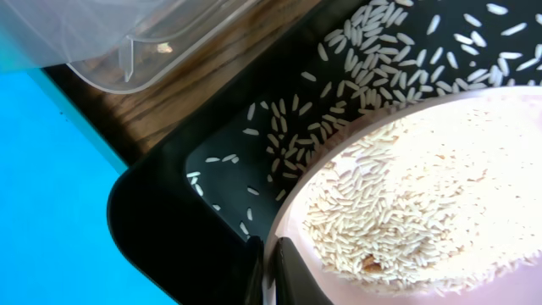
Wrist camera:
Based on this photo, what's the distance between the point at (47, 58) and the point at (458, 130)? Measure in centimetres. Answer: 16.5 centimetres
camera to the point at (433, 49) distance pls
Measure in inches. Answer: 3.9 inches
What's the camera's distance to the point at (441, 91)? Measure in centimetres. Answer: 10.4 centimetres
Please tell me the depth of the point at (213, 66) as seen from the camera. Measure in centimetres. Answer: 10.9 centimetres
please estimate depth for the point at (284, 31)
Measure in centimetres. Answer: 10.2 centimetres
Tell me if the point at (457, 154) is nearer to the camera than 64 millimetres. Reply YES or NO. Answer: NO
